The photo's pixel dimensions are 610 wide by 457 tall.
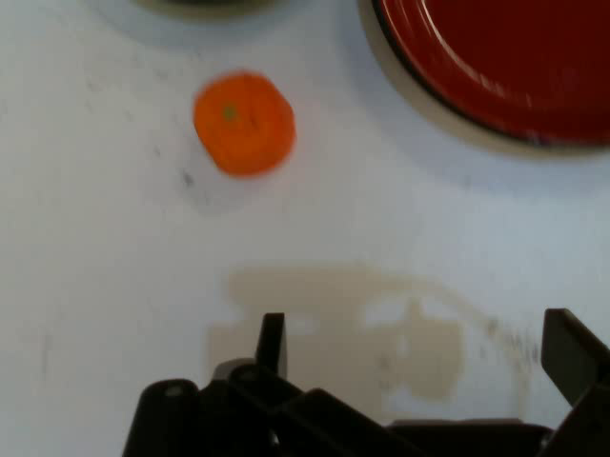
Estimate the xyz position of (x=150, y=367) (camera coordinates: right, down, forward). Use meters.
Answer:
(-0.106, 0.095, 0.394)

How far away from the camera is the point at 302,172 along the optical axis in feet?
1.260

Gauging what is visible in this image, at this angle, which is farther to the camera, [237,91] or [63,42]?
[63,42]

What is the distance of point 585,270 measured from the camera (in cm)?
35.1

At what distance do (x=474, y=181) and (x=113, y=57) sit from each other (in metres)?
0.262

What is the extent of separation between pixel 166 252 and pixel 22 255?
0.107 m

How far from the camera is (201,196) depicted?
0.394 m

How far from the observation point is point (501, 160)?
0.363 metres

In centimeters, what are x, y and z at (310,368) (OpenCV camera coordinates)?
(0.3, 9.2, 37.6)

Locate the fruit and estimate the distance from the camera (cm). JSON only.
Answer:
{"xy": [244, 125], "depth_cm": 33.9}

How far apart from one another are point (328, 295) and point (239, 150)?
0.111 meters

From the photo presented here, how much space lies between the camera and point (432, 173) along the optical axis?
372 millimetres

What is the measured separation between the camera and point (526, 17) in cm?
36.6

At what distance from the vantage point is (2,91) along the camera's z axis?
423mm

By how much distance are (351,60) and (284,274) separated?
14.9cm

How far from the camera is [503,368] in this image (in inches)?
14.03
